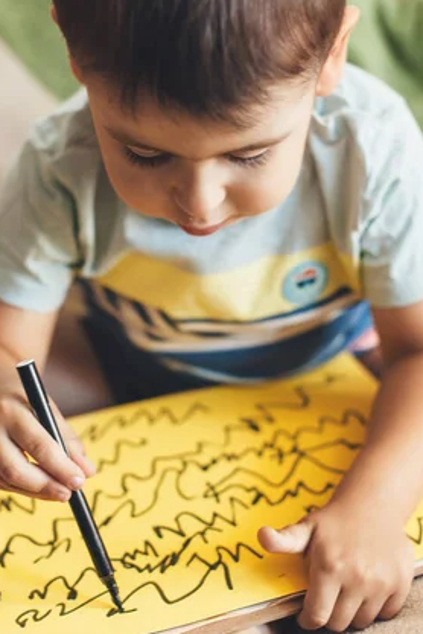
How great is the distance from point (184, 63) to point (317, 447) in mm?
352

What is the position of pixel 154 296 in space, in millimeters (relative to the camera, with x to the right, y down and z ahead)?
(-45, -16, 813)

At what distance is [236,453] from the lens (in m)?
0.78

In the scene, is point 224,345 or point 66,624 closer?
point 66,624

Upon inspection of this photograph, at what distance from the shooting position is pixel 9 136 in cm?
109

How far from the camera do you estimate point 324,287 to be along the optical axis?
83 centimetres

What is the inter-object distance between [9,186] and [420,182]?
30 cm

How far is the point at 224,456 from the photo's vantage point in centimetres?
77

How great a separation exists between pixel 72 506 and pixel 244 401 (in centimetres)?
23

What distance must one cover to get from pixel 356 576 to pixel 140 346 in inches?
12.1

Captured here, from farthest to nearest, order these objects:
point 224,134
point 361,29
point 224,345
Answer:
point 361,29, point 224,345, point 224,134

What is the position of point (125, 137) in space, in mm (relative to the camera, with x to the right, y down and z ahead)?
(-49, -103, 594)

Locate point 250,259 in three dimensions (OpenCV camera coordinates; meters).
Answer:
(0.03, -0.04, 0.79)

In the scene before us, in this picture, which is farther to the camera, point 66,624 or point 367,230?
point 367,230

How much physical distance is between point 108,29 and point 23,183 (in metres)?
0.24

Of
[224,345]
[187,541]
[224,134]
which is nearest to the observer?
[224,134]

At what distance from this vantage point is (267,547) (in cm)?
64

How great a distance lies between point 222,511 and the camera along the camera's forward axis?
72cm

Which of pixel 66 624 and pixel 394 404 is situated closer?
pixel 66 624

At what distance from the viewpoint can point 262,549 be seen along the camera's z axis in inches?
27.0

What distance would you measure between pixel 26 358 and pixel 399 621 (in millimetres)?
333

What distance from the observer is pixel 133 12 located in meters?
0.54

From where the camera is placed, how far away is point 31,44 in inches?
43.2
